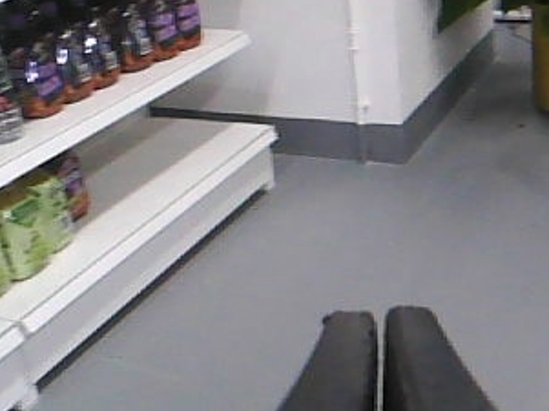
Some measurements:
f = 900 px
Relative to the camera, pixel <365, 337> sits at a depth of 0.4 feet.
In this image, the depth of pixel <77, 331> is roughly 6.0 feet.
Pixel <502, 223> lies at roughly 6.8 feet from the camera.
Checking pixel <75, 307> against pixel <113, 183>, the farther from the camera turns out to be pixel <113, 183>.
The image puts pixel <497, 324> at a depth of 5.7 feet.
The distance from the camera to pixel <526, 252> is 6.3 feet.
Pixel <497, 324> lies at a distance from pixel <502, 223> of about 1.3 feet.
